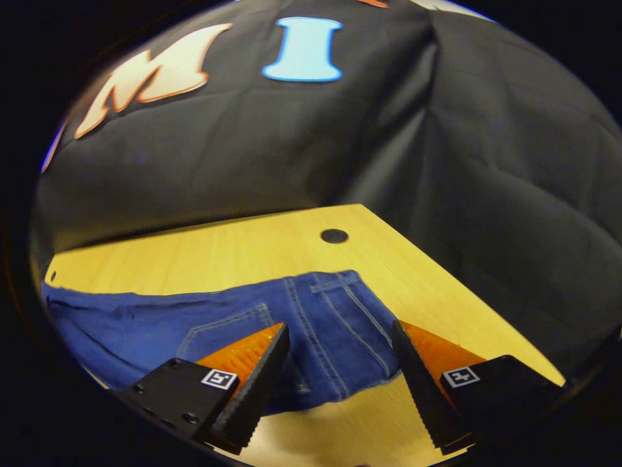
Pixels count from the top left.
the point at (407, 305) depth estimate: 9.8 inches.
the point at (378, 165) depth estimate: 21.2 inches.
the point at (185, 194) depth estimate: 14.9 inches.
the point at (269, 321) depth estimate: 8.4 inches.
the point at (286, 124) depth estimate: 14.8 inches.
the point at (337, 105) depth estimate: 15.2 inches.
